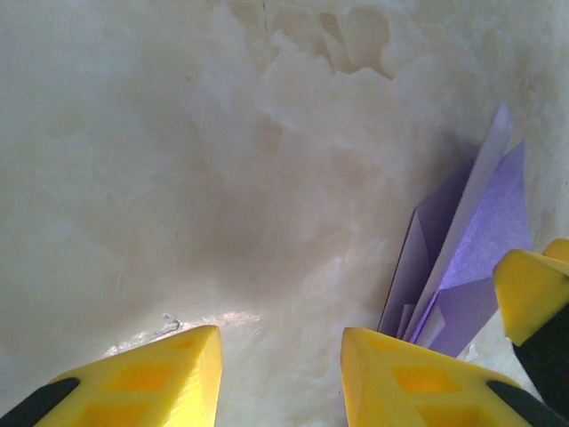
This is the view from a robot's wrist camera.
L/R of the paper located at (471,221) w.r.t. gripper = right
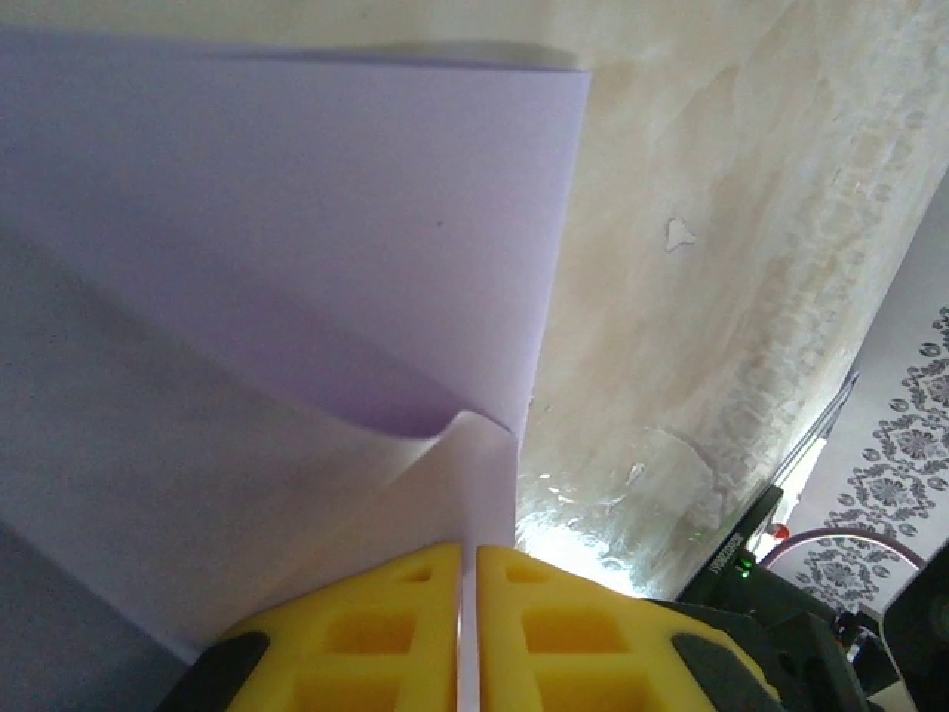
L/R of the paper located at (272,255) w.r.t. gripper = left
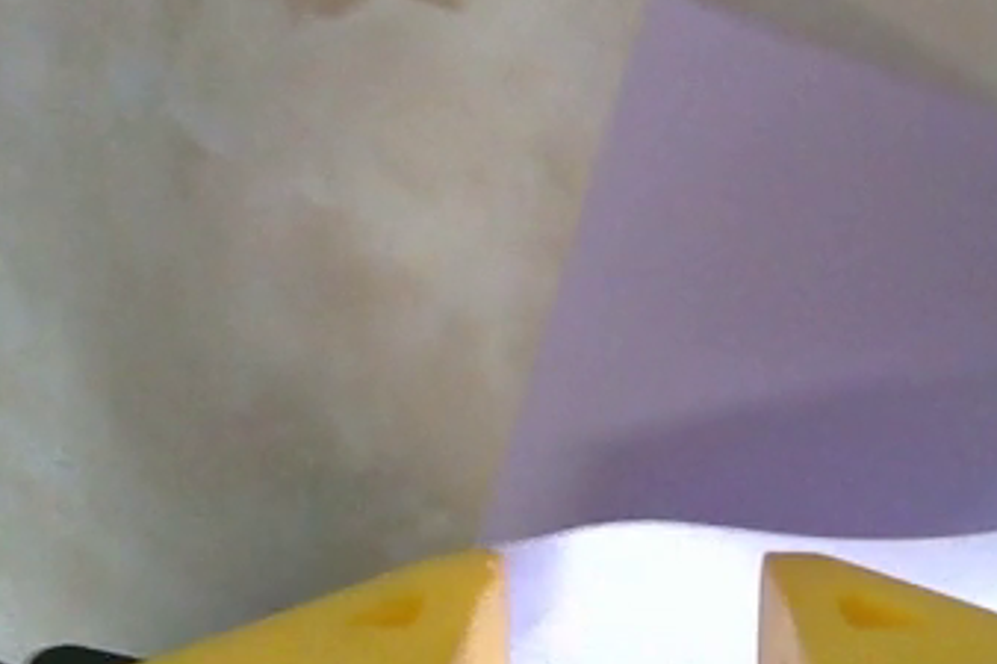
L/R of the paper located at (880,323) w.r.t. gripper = right
